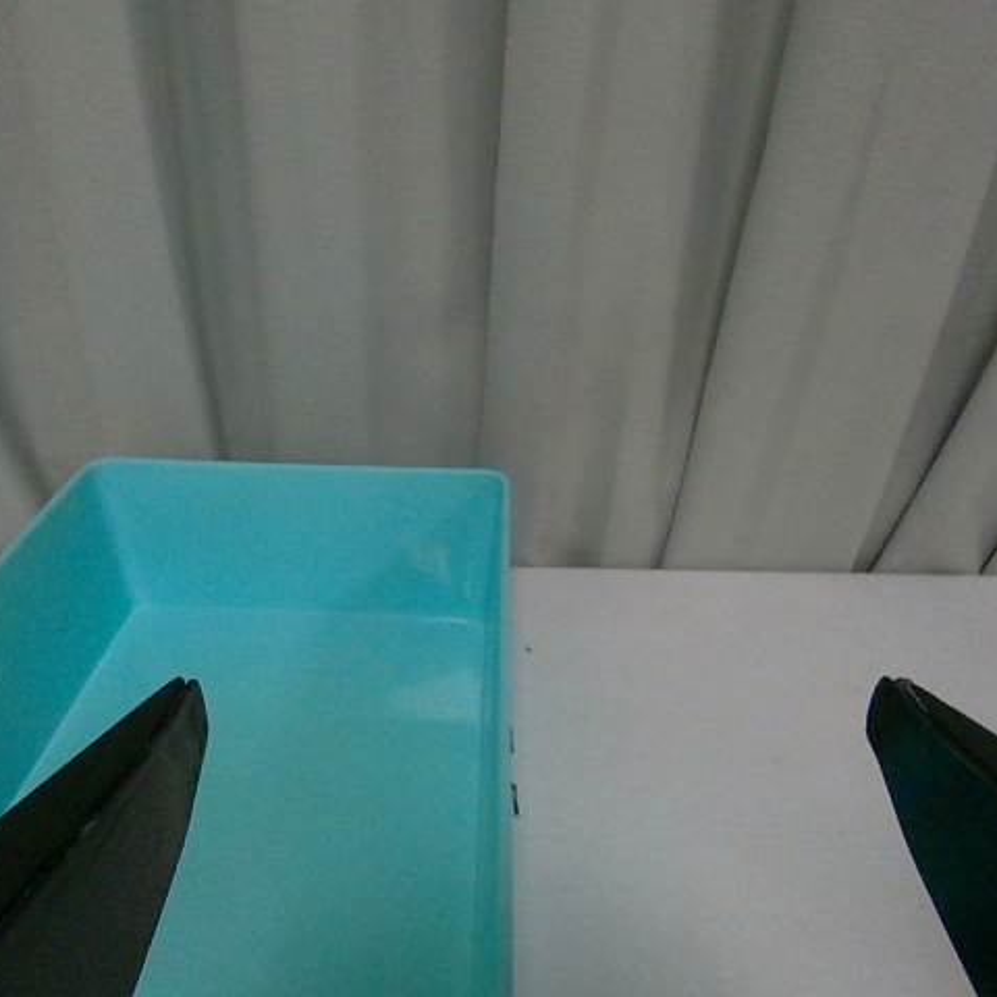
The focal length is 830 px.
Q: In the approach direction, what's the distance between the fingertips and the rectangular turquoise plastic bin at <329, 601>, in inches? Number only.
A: 13.3
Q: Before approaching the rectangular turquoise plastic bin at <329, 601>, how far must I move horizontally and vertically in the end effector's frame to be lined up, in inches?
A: left by 3.3, then down by 9.2
